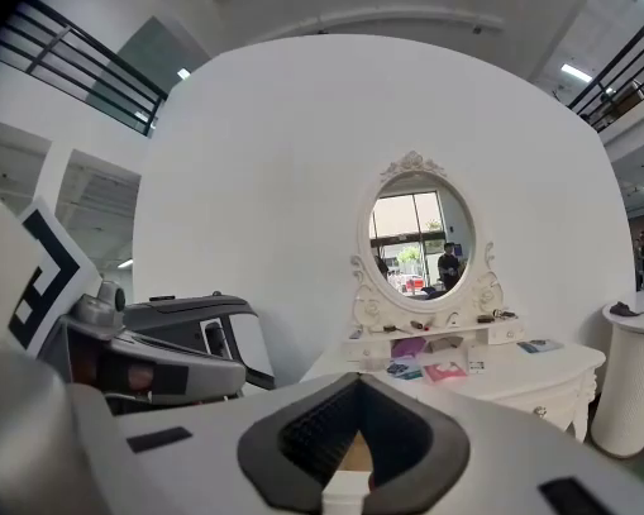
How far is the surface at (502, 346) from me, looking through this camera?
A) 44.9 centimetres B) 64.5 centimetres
A
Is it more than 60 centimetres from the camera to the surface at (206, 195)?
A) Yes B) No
A
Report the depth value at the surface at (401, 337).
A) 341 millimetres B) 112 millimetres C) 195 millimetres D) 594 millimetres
D
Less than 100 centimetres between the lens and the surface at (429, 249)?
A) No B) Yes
B
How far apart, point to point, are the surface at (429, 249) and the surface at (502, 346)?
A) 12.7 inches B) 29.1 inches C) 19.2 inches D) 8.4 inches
C
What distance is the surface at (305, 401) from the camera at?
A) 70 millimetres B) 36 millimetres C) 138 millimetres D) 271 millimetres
A
